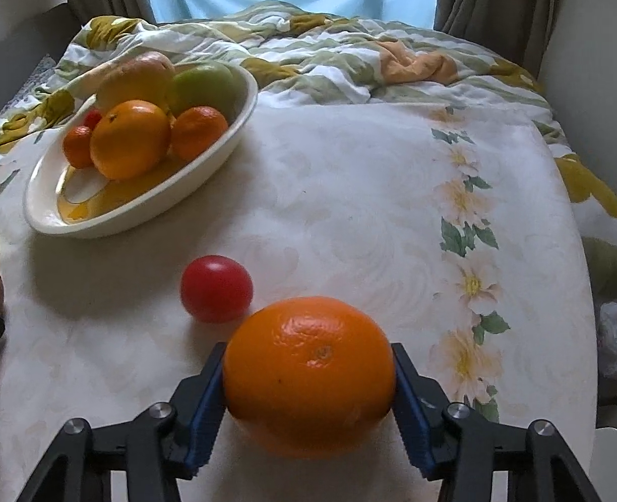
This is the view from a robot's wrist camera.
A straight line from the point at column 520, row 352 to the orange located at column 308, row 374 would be 11.5 cm long.
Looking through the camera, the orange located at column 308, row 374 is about 8.0 cm away.
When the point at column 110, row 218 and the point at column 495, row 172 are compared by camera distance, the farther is the point at column 495, row 172.
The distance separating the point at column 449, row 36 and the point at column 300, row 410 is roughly 121.3 cm.
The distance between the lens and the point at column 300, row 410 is 7.7 cm.
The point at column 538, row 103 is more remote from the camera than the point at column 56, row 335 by 41.2 cm.
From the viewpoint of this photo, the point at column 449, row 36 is 82.0 cm away.
